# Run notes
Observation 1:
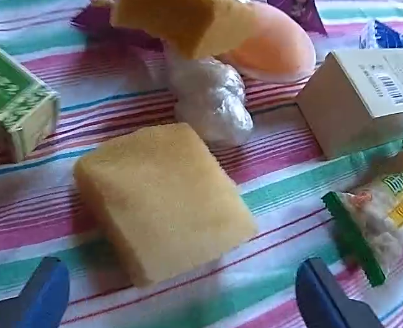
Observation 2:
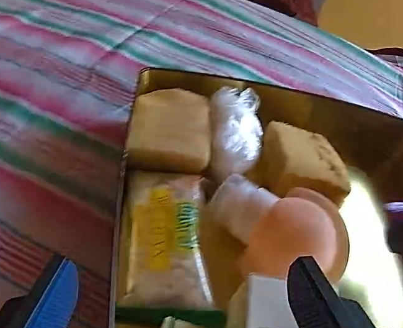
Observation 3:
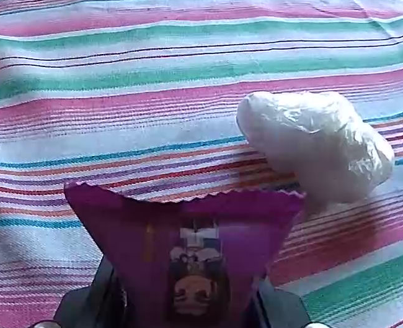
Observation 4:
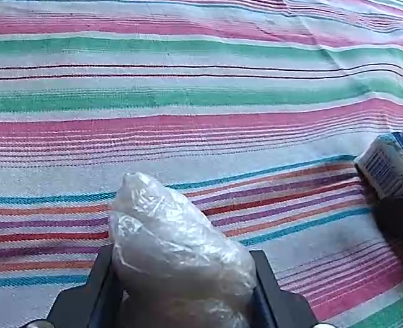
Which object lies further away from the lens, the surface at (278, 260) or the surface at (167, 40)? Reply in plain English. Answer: Of the surface at (278, 260) and the surface at (167, 40), the more remote from the camera is the surface at (167, 40).
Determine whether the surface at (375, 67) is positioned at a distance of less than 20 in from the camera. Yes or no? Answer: Yes.
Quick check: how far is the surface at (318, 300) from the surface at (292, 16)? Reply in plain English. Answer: The distance from the surface at (318, 300) to the surface at (292, 16) is 9.5 in.
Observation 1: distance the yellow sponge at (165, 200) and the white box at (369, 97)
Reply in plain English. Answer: The yellow sponge at (165, 200) and the white box at (369, 97) are 5.3 in apart.
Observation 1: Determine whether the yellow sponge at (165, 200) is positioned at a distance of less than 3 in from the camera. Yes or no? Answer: No.
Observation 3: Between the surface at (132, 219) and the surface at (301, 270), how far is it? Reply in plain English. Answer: A straight line from the surface at (301, 270) to the surface at (132, 219) would be 3.0 in long.
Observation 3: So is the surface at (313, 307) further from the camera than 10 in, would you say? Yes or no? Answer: No.
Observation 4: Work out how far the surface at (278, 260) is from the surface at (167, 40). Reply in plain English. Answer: The straight-line distance between the surface at (278, 260) and the surface at (167, 40) is 5.7 in.
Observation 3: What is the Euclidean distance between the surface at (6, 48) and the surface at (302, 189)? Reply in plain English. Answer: A string stretched from the surface at (6, 48) to the surface at (302, 189) would measure 7.1 in.
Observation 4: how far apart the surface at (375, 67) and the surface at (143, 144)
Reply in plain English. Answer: In the real scene, the surface at (375, 67) and the surface at (143, 144) are separated by 8.6 in, point to point.
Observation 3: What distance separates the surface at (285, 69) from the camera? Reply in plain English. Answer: The distance from the camera to the surface at (285, 69) is 8.5 in.
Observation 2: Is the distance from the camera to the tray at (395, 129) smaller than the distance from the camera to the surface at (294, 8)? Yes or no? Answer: Yes.
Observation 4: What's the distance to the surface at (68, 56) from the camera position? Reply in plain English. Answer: From where the picture was taken, the surface at (68, 56) is about 7.3 in away.
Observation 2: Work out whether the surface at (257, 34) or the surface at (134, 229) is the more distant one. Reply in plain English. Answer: From the camera's viewpoint, the farther of the surface at (257, 34) and the surface at (134, 229) is the surface at (257, 34).
